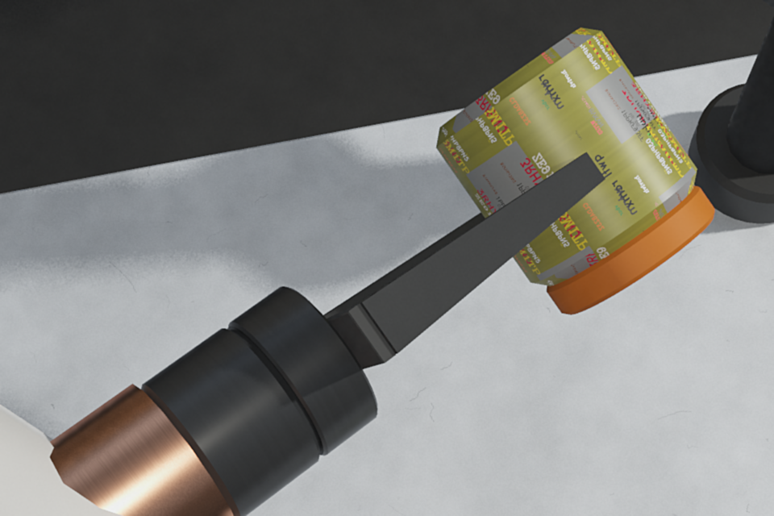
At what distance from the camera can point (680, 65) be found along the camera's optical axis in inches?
71.35

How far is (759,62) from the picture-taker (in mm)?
779

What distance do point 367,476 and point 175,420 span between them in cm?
28.7

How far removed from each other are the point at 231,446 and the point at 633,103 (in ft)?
0.685

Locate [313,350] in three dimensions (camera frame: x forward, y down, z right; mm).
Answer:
(556, 34, -27)

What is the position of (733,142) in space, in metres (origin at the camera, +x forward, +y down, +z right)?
(0.846, -0.065, 0.195)

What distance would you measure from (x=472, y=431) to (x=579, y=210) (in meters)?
0.266

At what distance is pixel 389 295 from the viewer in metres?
0.538

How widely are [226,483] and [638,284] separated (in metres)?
0.381

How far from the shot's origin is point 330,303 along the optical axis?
857mm

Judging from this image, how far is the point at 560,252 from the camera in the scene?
597mm

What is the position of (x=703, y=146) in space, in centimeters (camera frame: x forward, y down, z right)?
(85.7, -6.4, 18.0)

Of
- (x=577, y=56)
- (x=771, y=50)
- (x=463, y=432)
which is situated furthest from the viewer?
(x=463, y=432)

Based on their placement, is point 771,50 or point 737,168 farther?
point 737,168

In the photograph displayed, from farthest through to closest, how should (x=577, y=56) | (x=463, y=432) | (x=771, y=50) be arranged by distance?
(x=463, y=432) → (x=771, y=50) → (x=577, y=56)

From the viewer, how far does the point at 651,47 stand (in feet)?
5.980

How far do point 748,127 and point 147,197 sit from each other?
0.346 m

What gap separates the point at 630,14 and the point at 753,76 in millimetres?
1072

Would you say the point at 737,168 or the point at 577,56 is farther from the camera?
the point at 737,168

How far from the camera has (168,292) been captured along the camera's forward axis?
2.822 ft

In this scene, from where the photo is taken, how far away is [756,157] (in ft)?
2.744

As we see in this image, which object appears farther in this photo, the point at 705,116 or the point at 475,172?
the point at 705,116

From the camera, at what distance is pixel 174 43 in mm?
1829
